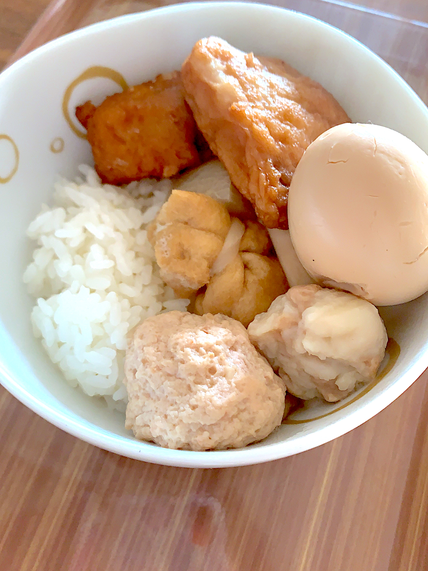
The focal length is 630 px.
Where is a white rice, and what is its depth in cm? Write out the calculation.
Location: (95, 278)
Opposite edges: (87, 393), (95, 172)
Size in pixels = sqrt((95 - 87)^2 + (393 - 172)^2) = 221 px
Real size: about 6.8 cm
Distance = focal length * real size / size in pixels = 630 * 6.8 / 221 = 19.4 cm
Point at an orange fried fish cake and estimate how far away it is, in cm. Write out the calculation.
Location: (257, 119)
Opposite edges: (210, 37), (286, 227)
Size in pixels = sqrt((286 - 210)^2 + (227 - 37)^2) = 205 px
Real size: about 5.9 cm
Distance = focal length * real size / size in pixels = 630 * 5.9 / 205 = 18.1 cm
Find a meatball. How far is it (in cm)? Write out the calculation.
Location: (199, 384)
Opposite edges: (126, 355), (281, 416)
Size in pixels = sqrt((281 - 126)^2 + (416 - 355)^2) = 167 px
Real size: about 4.3 cm
Distance = focal length * real size / size in pixels = 630 * 4.3 / 167 = 16.2 cm
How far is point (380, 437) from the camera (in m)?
0.182
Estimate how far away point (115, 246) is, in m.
0.198
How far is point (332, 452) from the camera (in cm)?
18.0
